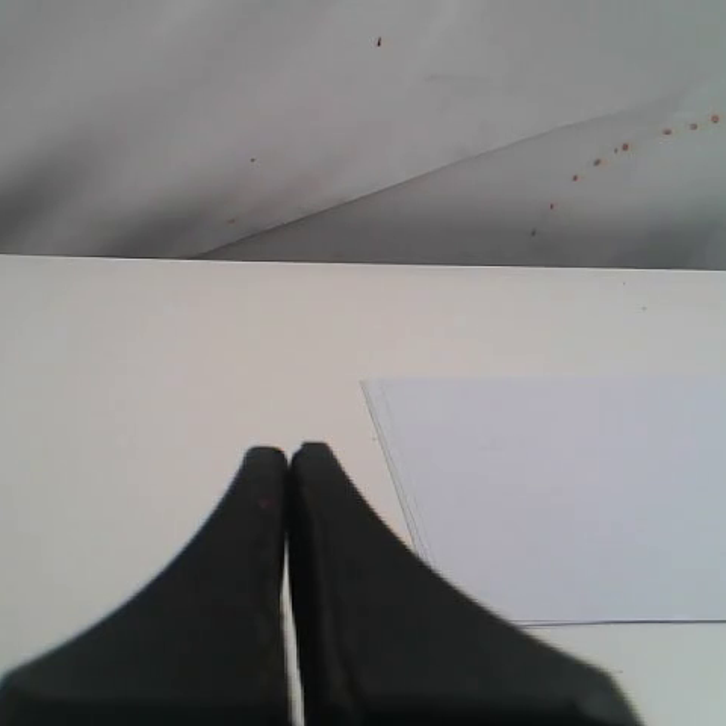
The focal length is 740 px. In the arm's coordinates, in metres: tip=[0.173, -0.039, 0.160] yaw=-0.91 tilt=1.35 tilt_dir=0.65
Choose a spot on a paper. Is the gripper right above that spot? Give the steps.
Paper: at (572, 499)
Going straight down, the gripper lands: below the picture
Error right in the picture ≈ 0.182 m
Error up in the picture ≈ 0.229 m
Picture right, in the arm's axes = (cos(yaw), sin(yaw)) = (cos(-0.91), sin(-0.91)) = (0.614, -0.790)
Picture up, in the arm's axes = (-sin(yaw), cos(yaw)) = (0.790, 0.614)
Move = error right × picture right + error up × picture up = 0.182 × (0.614, -0.790) + 0.229 × (0.790, 0.614) = (0.293, -0.003) m
Goal = tip + move = (0.173, -0.039) + (0.293, -0.003) = (0.466, -0.042) m
Length of the move = √(0.293² + (-0.003)²) = 0.293 m
Lined up (within 0.02 m)? 0.293 ≥ 0.02, so no
